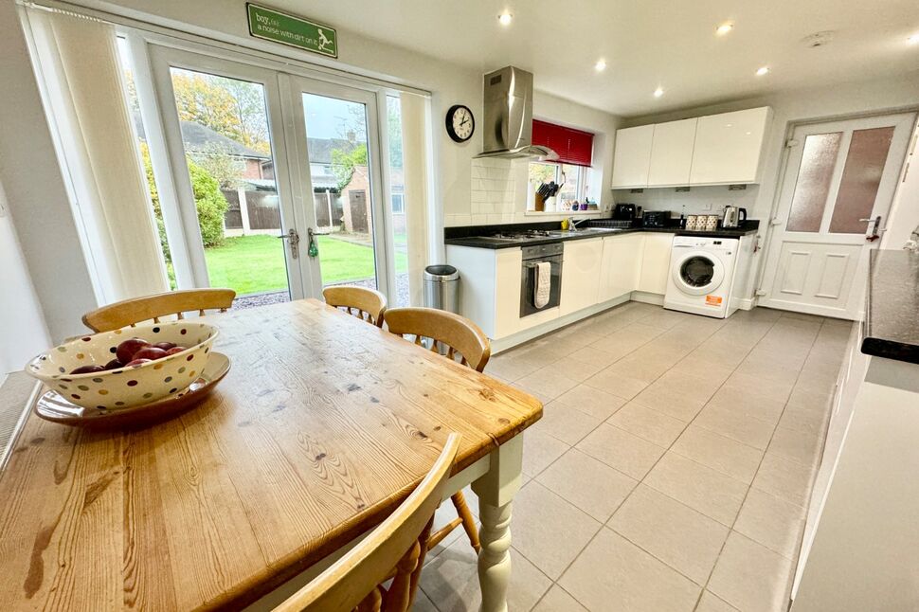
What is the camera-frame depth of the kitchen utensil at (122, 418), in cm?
67.9
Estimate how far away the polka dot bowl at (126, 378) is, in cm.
69.6
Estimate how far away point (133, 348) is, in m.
0.716
